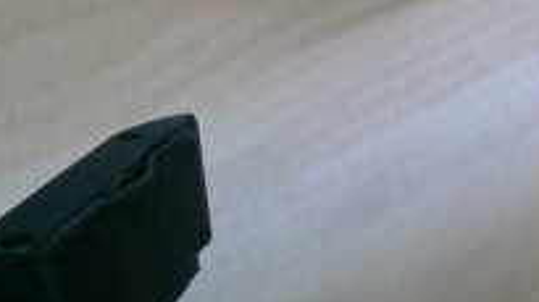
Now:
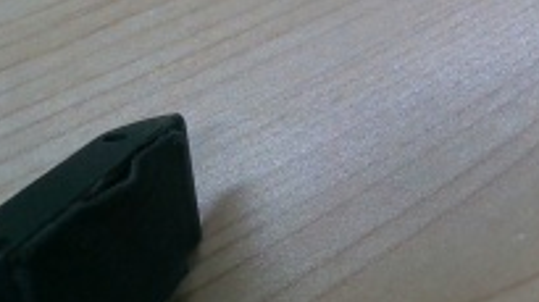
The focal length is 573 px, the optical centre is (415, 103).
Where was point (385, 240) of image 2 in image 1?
out of view
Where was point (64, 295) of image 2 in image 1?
on the gripper
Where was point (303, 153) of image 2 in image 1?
out of view
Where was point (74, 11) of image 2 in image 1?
out of view
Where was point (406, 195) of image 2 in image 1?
out of view
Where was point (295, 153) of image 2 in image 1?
out of view
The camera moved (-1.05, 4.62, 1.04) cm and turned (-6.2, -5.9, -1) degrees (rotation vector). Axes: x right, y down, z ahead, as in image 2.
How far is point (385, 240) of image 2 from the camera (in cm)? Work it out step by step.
Match in image 1: out of view, so can't triangulate
Depth by eye ~ 9.6 cm
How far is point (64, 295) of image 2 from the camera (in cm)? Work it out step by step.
Match in image 1: it moves with the camera, so can't triangulate
Depth by eye ~ 5.8 cm
